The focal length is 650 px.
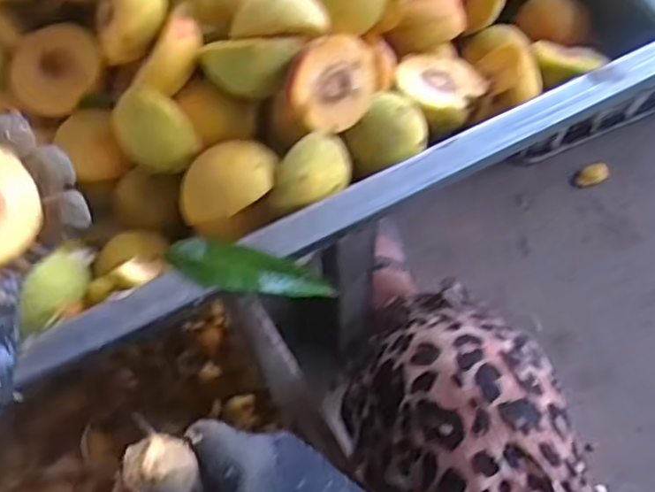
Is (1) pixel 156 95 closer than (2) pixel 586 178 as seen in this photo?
Yes

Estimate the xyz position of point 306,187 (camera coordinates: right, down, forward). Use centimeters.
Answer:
(-1.2, -3.4, 37.7)

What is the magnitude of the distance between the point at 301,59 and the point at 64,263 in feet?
0.593

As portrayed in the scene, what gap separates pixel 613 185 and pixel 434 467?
63.4 cm

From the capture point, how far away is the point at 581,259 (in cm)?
83.8

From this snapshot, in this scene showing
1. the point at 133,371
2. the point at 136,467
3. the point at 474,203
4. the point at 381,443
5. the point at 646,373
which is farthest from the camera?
the point at 474,203

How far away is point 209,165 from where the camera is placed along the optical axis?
0.374 meters

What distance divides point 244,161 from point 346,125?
6.6cm

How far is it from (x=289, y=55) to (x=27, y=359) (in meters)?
0.213

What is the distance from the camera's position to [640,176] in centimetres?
85.1

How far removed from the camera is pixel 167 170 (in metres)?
0.387

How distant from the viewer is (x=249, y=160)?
0.373m

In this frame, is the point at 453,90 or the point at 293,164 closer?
the point at 293,164

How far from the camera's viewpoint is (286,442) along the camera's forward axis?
12.24 inches

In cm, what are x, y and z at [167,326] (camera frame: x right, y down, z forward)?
(-15.8, 8.0, 64.6)

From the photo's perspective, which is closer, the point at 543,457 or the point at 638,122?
the point at 543,457

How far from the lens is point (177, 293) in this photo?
355mm

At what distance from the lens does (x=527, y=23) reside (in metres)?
0.476

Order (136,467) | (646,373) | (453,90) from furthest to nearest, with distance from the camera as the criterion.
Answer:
(646,373) > (453,90) > (136,467)

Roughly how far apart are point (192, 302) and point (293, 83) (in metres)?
0.134

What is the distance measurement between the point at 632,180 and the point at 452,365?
0.614 meters

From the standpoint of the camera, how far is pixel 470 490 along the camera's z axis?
332 millimetres

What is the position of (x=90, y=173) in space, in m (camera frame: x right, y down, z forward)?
(-0.148, -0.045, 0.407)
